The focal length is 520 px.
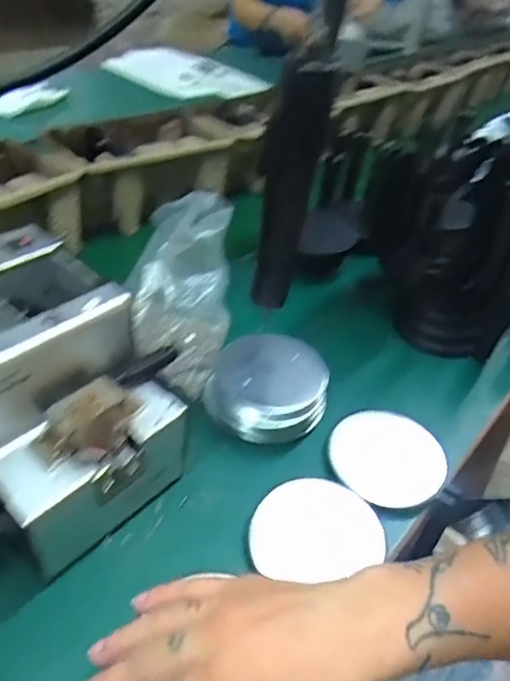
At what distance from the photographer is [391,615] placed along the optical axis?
267mm

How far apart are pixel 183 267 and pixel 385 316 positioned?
8.73 inches

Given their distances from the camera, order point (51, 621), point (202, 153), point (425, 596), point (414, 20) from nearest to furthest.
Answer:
point (425, 596)
point (51, 621)
point (202, 153)
point (414, 20)

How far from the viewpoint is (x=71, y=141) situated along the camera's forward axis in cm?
67.0

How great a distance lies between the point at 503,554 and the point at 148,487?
236mm

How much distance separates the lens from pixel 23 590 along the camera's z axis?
0.343m

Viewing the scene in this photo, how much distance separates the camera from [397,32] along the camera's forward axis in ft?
6.255

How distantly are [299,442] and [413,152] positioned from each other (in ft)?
0.974

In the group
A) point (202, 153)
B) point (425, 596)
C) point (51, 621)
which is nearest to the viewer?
point (425, 596)

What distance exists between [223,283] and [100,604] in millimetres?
306

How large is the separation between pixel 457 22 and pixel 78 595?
1.806 meters

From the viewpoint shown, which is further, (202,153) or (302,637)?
(202,153)

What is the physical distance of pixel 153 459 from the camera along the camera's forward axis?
38.0cm

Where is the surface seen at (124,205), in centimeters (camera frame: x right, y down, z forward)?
(-16.6, -17.2, 66.5)

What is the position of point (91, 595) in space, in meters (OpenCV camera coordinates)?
(-0.109, 0.170, 0.349)

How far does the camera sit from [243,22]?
1.551m

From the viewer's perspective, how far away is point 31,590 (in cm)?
34.4

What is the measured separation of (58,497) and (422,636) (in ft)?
0.698

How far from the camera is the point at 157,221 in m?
0.610

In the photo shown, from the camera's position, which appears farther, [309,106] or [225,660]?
[309,106]

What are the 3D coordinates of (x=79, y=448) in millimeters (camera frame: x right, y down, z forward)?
(-109, 66, 323)

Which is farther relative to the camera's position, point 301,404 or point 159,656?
point 301,404

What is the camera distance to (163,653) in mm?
265
